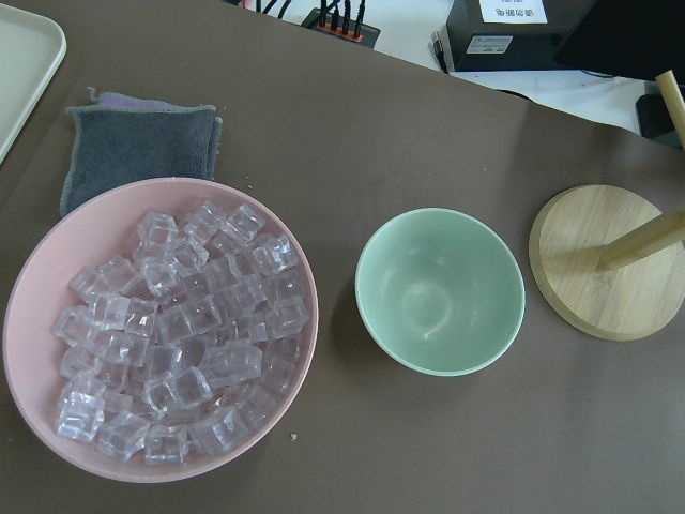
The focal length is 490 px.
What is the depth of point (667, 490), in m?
0.408
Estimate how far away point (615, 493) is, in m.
0.403
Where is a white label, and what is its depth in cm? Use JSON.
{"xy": [482, 43], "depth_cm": 59.9}
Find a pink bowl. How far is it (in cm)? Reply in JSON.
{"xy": [96, 230], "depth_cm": 35.9}
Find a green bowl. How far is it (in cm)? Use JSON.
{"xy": [439, 283], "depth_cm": 43.0}
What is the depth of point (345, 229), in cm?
45.4
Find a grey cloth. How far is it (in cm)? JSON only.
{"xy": [148, 139], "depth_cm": 45.5}
